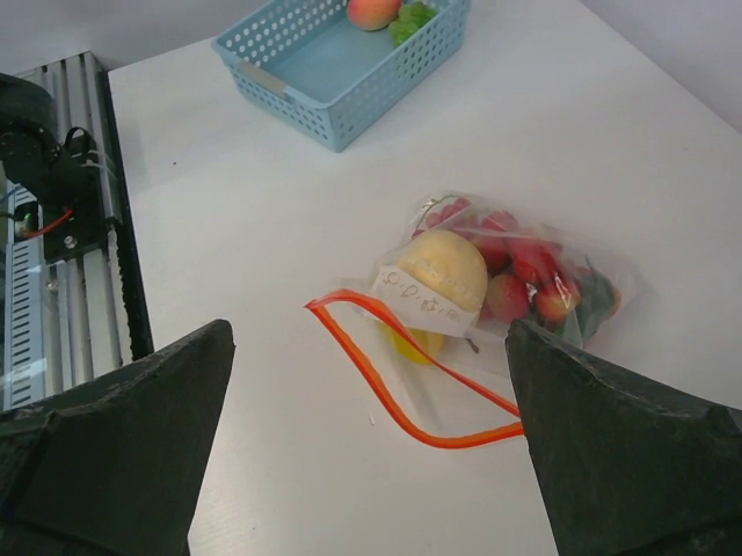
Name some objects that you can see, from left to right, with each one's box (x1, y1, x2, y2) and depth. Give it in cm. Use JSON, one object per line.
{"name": "blue plastic basket", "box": [212, 0, 471, 152], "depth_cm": 63.0}
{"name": "clear plastic bag", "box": [307, 192, 635, 448], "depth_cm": 33.7}
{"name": "yellow lemon", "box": [380, 323, 445, 364], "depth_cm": 39.8}
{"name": "round yellow fruit", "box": [386, 229, 488, 364], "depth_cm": 35.0}
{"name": "red fruit", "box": [424, 212, 443, 228], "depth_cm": 45.3}
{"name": "red fruit", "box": [468, 233, 510, 276], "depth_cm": 38.3}
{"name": "red fruit", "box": [481, 211, 519, 232], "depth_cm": 41.5}
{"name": "red fruit", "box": [486, 275, 530, 323], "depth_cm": 37.2}
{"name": "red fruit", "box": [510, 244, 560, 285], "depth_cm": 35.7}
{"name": "red fruit", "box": [536, 280, 581, 323], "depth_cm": 35.3}

